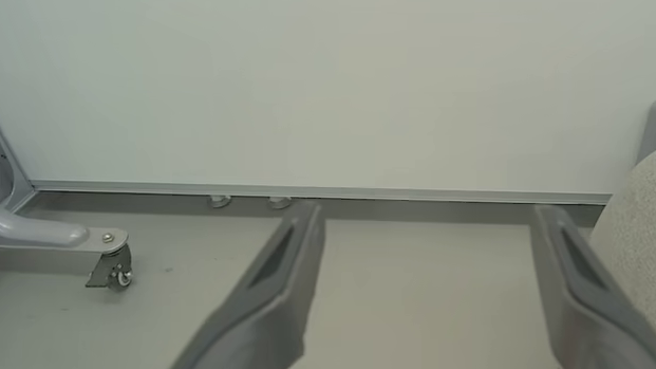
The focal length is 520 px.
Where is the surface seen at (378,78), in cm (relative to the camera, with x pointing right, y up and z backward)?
(6.3, 12.7, -62.2)

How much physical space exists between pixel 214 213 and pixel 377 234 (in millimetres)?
263

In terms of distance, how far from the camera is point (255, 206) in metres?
0.842

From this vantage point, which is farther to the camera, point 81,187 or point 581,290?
point 81,187

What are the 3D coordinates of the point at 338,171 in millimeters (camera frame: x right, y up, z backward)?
(17, 17, -717)

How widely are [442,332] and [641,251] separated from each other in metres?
0.321

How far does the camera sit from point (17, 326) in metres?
0.708

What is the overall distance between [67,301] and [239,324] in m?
0.735

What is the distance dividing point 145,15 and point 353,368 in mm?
471

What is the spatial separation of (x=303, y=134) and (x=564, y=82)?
1.095 ft

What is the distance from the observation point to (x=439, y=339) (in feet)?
1.944

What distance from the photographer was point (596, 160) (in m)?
0.624

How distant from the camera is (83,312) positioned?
71.2 cm

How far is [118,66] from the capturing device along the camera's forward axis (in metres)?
0.684

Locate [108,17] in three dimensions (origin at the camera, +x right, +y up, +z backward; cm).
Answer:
(-25.4, 19.6, -64.5)

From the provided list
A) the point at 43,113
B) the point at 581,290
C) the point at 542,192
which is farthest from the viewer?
the point at 43,113

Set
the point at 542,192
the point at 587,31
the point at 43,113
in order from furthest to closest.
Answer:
the point at 43,113, the point at 542,192, the point at 587,31

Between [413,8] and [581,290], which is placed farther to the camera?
[413,8]

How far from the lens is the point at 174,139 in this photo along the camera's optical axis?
0.738 meters

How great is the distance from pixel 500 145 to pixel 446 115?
82 millimetres

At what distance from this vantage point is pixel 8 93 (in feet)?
2.439

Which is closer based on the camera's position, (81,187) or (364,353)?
(364,353)

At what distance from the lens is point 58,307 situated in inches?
28.53
